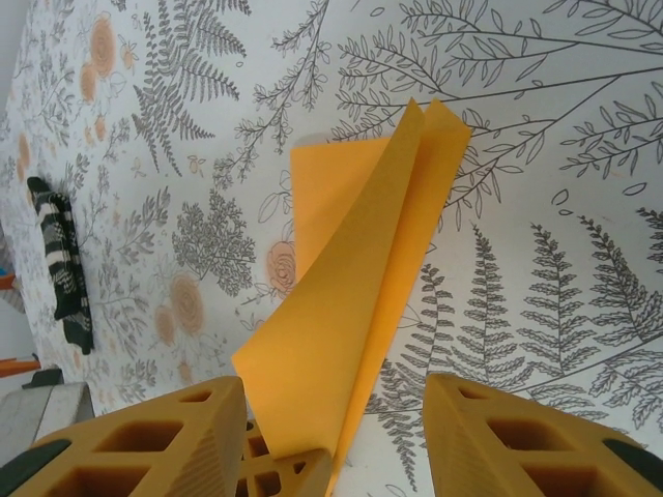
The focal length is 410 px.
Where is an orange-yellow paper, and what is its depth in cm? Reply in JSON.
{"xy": [371, 196], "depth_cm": 11.9}
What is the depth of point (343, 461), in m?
0.189
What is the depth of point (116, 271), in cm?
34.0
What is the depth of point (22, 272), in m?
0.580
